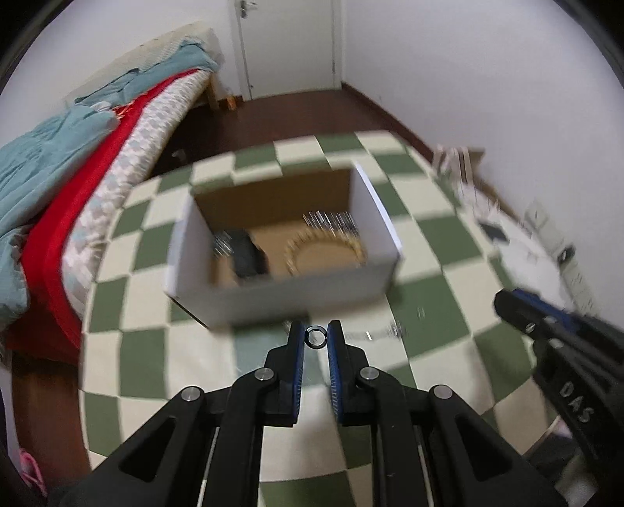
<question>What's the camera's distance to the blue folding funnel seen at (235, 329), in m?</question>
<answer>I don't see any blue folding funnel in this image.</answer>
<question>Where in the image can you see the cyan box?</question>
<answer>I can't see the cyan box here.</answer>
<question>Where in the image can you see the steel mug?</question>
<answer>No steel mug in view, so I can't say.</answer>
